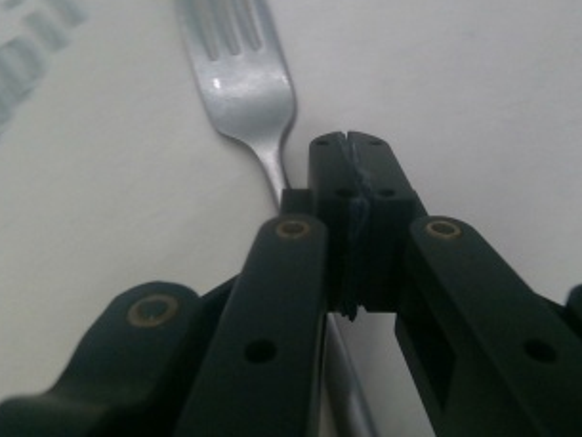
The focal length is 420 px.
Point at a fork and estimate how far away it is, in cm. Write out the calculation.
Pixel: (241, 84)
Opposite edges: (203, 98), (287, 72)
Span in the image = sqrt((287 - 203)^2 + (98 - 72)^2) = 88 px
Physical span: about 2.3 cm
Depth = focal length * physical span / span in the image = 420 * 2.3 / 88 = 11.0 cm
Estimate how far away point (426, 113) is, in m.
0.115
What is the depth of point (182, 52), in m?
0.108
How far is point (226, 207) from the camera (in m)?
0.106
